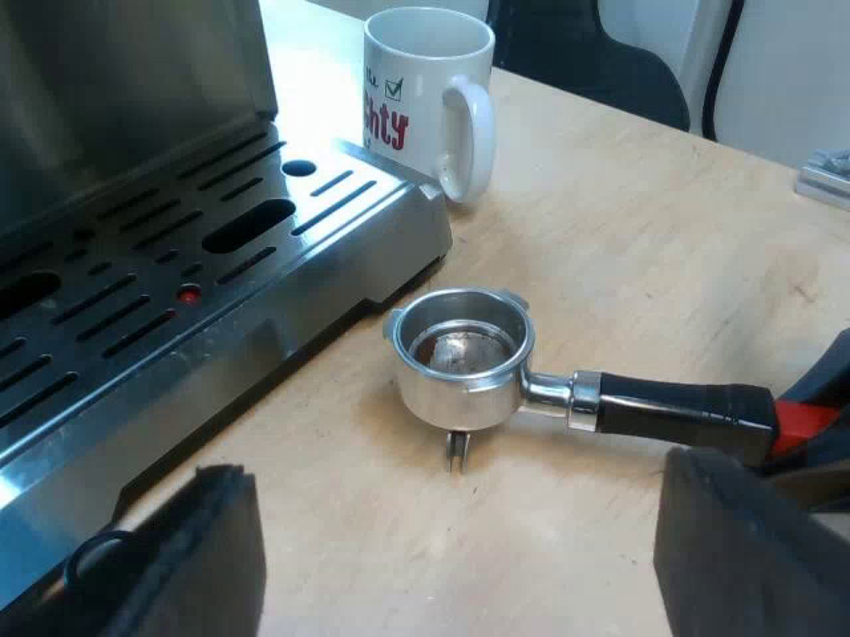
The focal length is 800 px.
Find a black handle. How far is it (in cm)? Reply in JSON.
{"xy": [678, 409], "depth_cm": 32.8}
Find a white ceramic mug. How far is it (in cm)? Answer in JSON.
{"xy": [425, 93], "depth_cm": 48.1}
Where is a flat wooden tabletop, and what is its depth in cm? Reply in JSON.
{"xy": [638, 266], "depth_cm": 49.3}
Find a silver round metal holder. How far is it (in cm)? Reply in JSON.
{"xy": [462, 358], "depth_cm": 34.4}
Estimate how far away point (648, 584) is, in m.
0.327
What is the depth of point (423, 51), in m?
0.539
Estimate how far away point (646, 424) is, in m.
0.332
